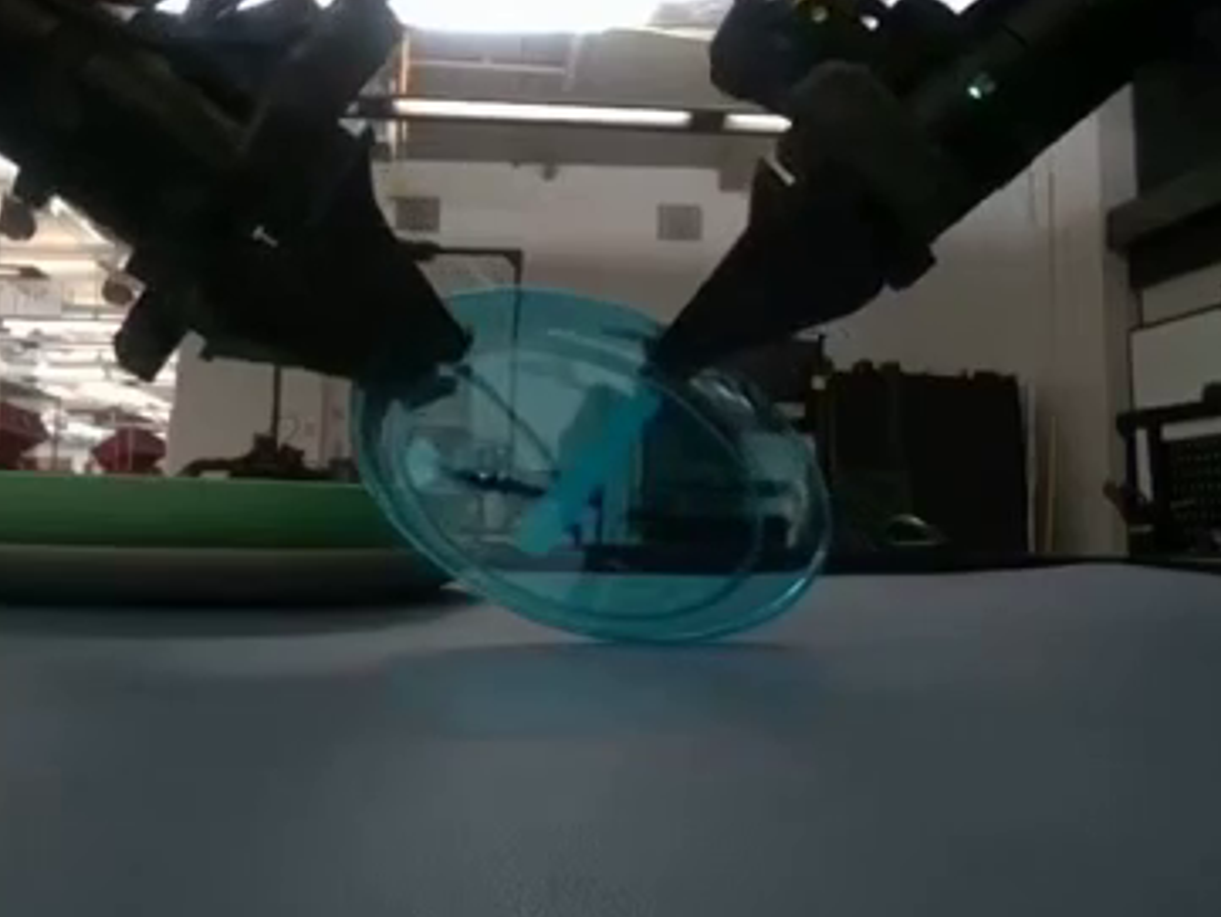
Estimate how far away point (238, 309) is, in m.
0.38
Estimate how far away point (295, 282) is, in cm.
33.4
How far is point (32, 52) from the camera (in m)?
0.32
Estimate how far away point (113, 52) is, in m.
0.33
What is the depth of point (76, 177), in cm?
33.4
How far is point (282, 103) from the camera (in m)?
0.28
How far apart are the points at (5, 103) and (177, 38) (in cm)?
5.6
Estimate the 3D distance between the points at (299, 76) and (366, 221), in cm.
7.9
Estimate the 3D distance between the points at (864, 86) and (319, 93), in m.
0.15
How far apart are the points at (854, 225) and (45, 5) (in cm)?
26.1
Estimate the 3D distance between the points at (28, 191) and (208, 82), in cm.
6.6
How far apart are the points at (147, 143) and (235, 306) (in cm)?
6.5
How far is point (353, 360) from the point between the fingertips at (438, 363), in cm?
2.9
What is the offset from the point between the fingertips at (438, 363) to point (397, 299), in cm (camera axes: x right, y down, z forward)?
-1.2, -2.0, -2.7
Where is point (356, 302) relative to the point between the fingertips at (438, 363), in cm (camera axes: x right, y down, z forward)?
-2.3, -1.8, -4.0
